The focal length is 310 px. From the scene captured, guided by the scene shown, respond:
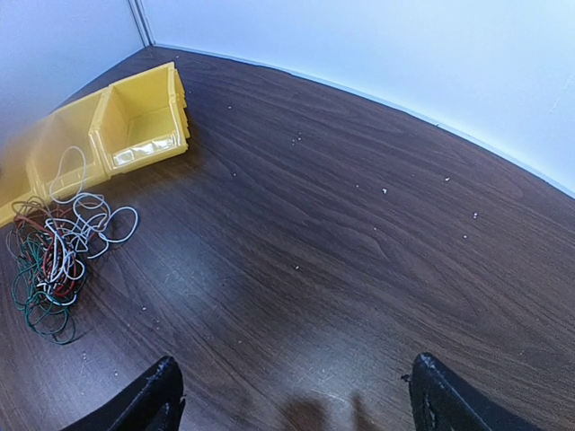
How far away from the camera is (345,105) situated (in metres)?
0.44

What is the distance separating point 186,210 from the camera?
1.134ft

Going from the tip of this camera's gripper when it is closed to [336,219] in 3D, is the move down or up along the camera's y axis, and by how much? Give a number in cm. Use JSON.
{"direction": "up", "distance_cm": 4.8}

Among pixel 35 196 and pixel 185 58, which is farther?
pixel 185 58

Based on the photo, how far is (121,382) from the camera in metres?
0.23

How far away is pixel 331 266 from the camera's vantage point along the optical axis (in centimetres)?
29.1

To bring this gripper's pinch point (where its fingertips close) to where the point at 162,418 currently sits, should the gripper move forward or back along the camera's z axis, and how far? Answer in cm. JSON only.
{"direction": "back", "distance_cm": 1.7}

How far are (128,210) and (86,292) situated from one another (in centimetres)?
11.8

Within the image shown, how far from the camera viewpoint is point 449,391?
65mm

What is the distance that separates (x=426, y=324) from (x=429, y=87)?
13.21 inches

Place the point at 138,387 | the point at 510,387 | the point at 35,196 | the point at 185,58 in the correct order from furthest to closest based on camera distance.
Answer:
the point at 185,58 > the point at 35,196 > the point at 510,387 > the point at 138,387

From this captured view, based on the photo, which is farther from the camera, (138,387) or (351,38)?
(351,38)

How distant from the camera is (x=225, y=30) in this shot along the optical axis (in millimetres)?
561

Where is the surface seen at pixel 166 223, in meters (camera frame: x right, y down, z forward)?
(-0.147, 0.011, 0.337)

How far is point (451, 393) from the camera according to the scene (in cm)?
6.4

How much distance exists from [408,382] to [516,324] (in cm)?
12.8

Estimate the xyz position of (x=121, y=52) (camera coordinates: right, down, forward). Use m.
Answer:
(-0.501, -0.474, 0.714)

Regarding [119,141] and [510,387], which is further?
[119,141]

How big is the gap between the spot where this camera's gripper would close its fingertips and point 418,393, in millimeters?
42

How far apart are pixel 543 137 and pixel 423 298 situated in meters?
0.30

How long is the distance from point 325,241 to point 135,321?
21.3cm

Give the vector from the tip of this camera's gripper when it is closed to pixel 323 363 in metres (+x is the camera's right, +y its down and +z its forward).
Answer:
(0.026, 0.073, 0.145)

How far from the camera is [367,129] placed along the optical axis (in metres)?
0.41

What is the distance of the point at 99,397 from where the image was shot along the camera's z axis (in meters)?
0.22

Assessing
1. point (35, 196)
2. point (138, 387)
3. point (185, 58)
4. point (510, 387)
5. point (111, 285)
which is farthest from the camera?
point (185, 58)

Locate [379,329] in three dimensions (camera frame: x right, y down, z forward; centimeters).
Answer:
(7.8, 10.3, 24.9)

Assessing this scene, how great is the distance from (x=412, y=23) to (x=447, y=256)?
1.018 feet
